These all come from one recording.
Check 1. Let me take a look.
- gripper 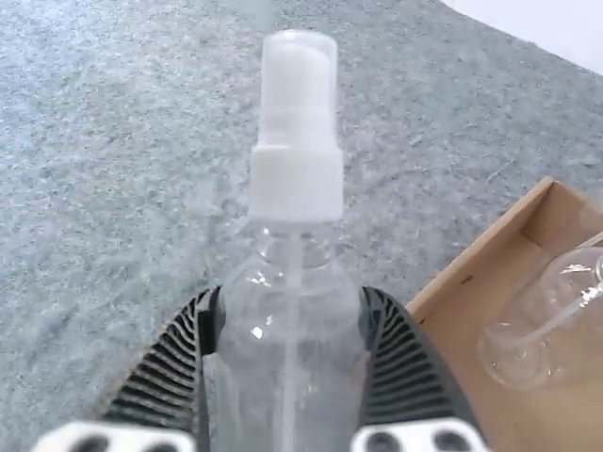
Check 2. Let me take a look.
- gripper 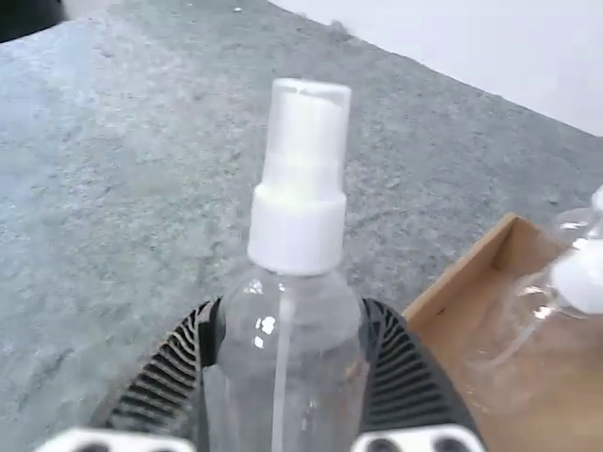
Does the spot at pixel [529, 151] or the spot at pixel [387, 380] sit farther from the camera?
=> The spot at pixel [529, 151].
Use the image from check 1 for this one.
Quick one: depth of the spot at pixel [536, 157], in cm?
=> 30.8 cm.
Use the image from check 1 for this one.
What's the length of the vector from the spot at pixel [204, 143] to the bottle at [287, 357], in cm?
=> 23.1 cm.
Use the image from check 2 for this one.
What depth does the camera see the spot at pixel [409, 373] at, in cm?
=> 9.5 cm.
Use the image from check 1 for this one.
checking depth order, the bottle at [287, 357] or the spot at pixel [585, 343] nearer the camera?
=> The bottle at [287, 357].
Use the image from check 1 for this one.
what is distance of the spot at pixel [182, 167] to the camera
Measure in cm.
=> 30.6 cm.
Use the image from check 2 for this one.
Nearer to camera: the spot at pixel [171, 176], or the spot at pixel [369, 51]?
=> The spot at pixel [171, 176].
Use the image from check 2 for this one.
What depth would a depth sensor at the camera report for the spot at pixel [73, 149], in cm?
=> 43.3 cm.
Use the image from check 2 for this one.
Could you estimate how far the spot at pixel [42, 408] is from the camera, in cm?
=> 26.3 cm.
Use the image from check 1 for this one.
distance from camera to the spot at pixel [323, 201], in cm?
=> 10.5 cm.
